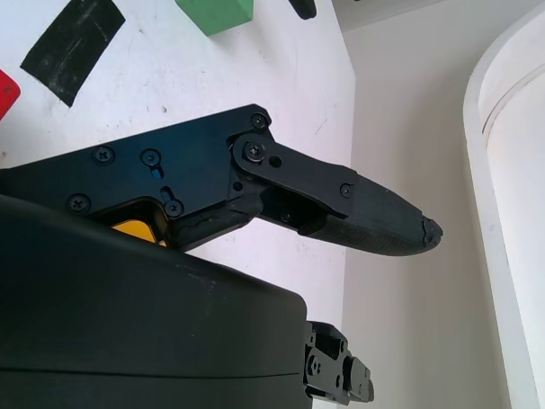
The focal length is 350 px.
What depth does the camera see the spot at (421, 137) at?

That's 122.4 cm.

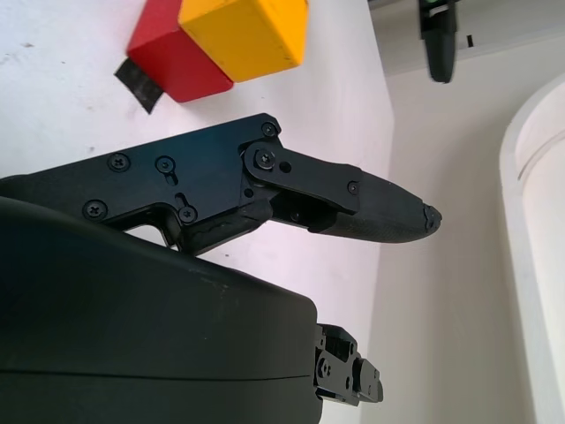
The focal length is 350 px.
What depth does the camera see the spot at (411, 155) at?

That's 138.1 cm.

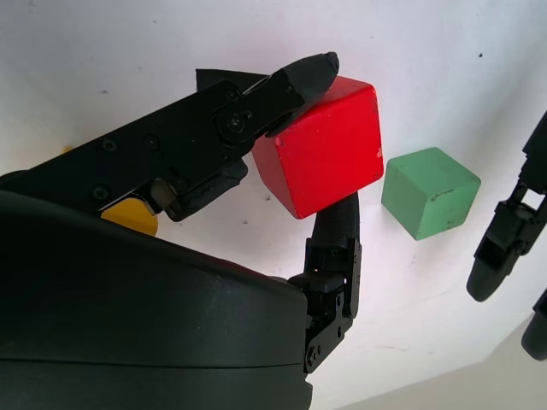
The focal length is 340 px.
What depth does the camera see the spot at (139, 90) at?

That's 16.7 cm.

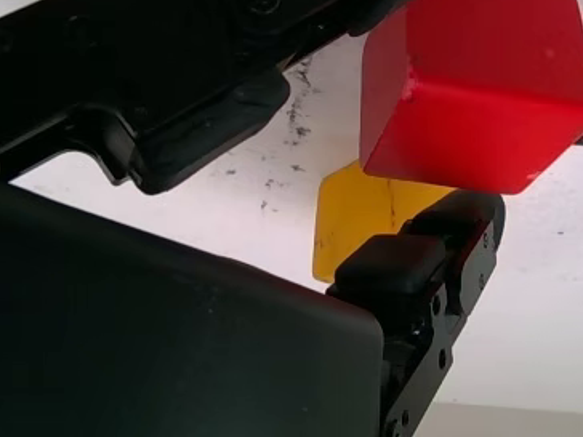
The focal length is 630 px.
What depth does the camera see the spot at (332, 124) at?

That's 24.3 cm.

